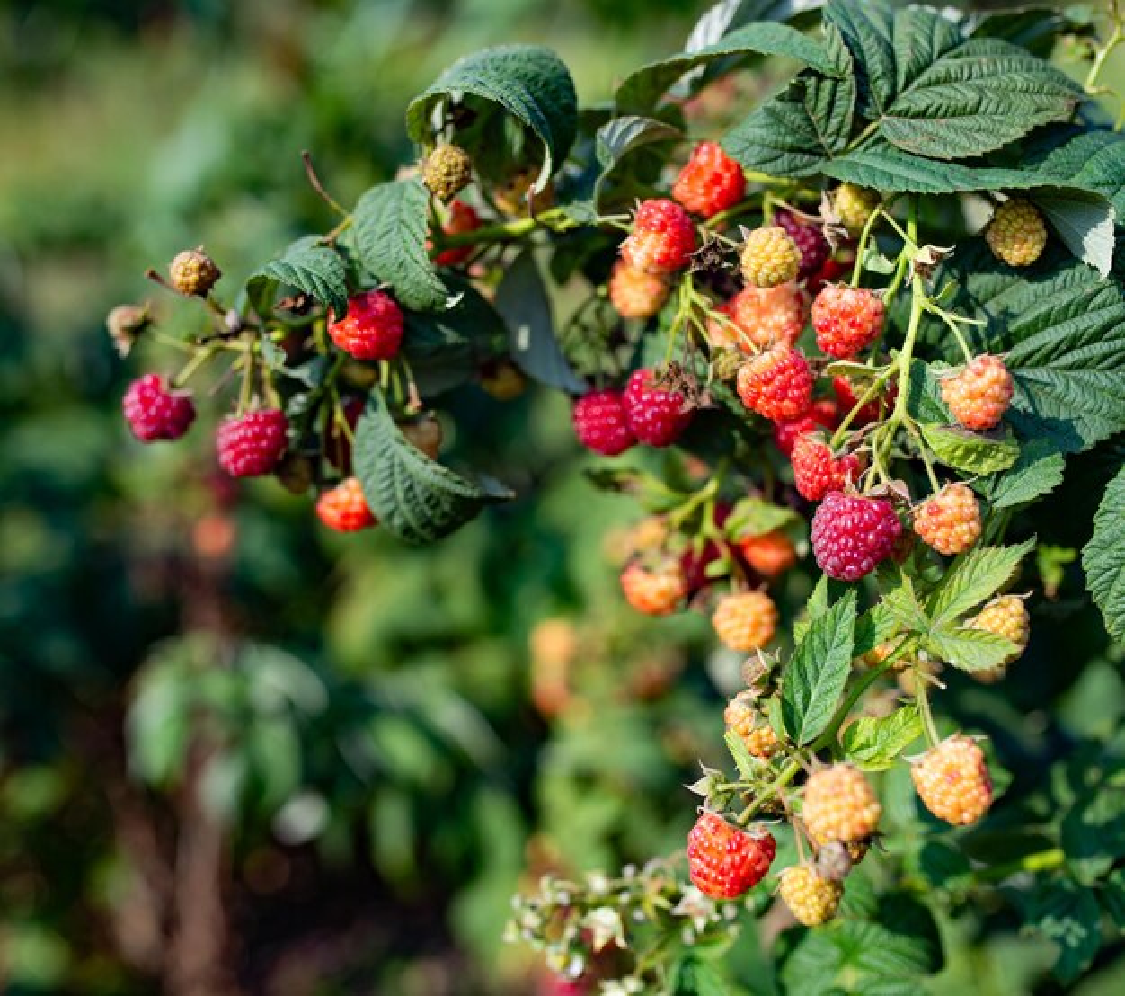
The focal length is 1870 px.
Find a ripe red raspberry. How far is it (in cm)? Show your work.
Position in the image: (726, 856)
Edges: (689, 847), (771, 863)
Size in pixels = √((771 − 689)² + (863 − 847)²) = 84 px
Actual size ≈ 1.9 cm
Distance = focal length × actual size / size in pixels = 1870 × 1.9 / 84 = 42.3 cm
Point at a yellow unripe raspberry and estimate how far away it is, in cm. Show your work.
Position in the image: (1018, 232)
Edges: (1016, 198), (1018, 265)
Size in pixels = √((1018 − 1016)² + (265 − 198)²) = 67 px
Actual size ≈ 1.6 cm
Distance = focal length × actual size / size in pixels = 1870 × 1.6 / 67 = 44.7 cm
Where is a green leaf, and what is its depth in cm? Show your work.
Position in the image: (721, 49)
Edges: (617, 90), (811, 38)
Size in pixels = √((811 − 617)² + (90 − 38)²) = 201 px
Actual size ≈ 5.1 cm
Distance = focal length × actual size / size in pixels = 1870 × 5.1 / 201 = 47.4 cm
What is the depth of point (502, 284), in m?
0.531
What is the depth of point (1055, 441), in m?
0.444
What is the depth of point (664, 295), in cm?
50.1
